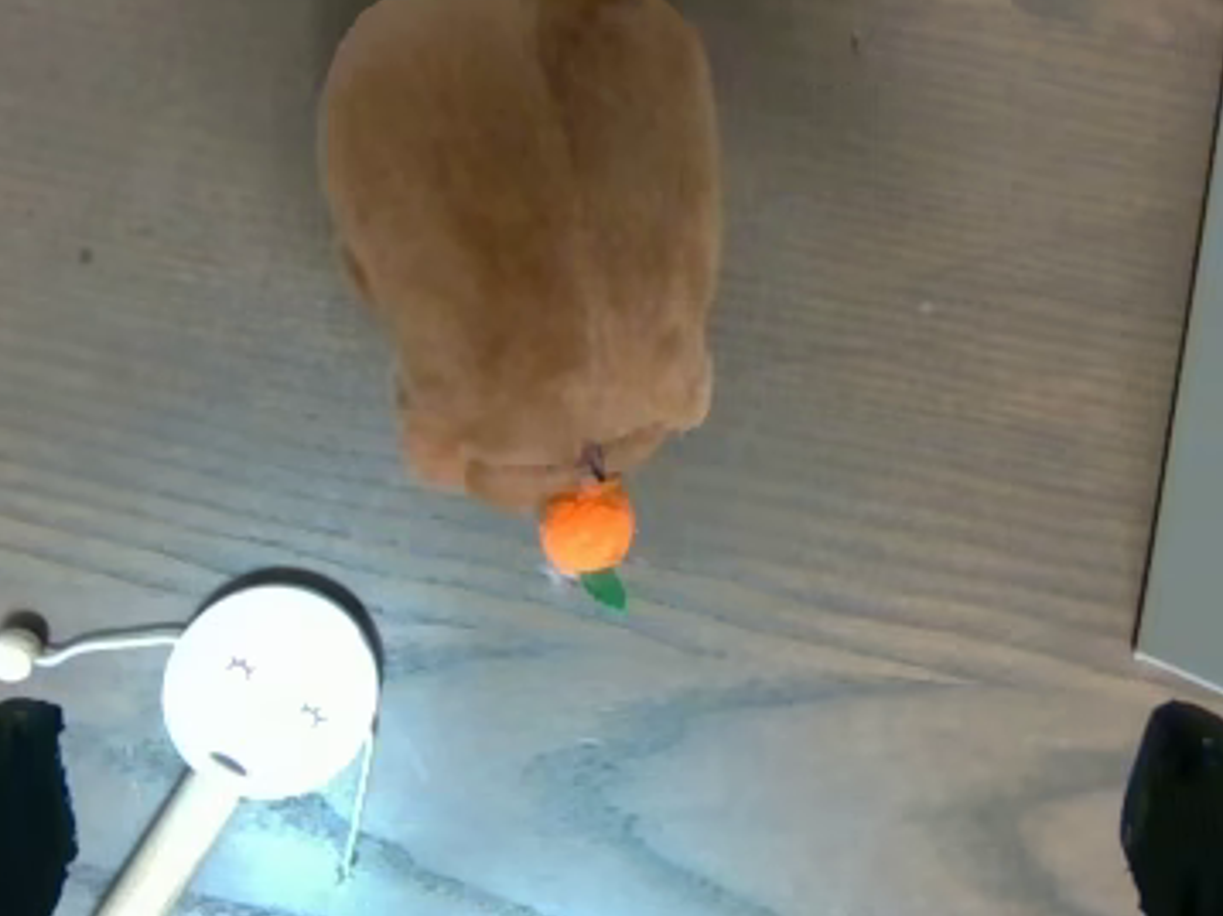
For a two-finger grasp, how wide is the small orange tuft?

2.0 centimetres

Next, the distance between the small orange tuft at (585, 521) and the brown plush toy at (517, 90).
[A] 18.9 centimetres
[B] 39.4 centimetres
[C] 9.0 centimetres

C

Which is further off, the brown plush toy or the small orange tuft?
[A] the small orange tuft
[B] the brown plush toy

A

